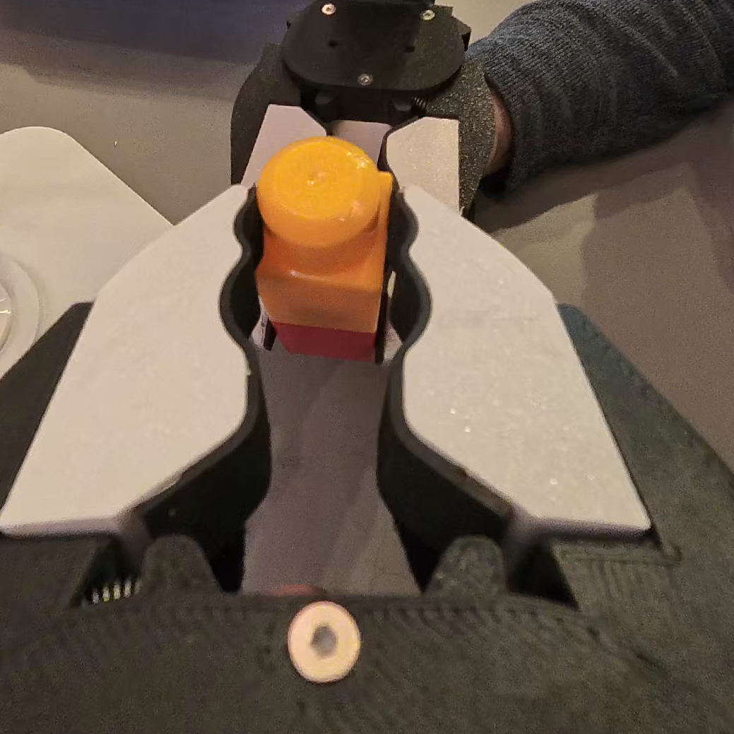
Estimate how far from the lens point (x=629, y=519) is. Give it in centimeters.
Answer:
approx. 7.0 centimeters
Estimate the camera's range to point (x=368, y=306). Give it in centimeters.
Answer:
approx. 14.1 centimeters
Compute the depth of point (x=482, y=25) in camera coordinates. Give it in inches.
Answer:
approx. 15.5 inches
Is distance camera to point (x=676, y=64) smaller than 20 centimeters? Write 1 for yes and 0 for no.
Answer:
0
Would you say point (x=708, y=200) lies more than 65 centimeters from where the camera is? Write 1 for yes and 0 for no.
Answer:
0
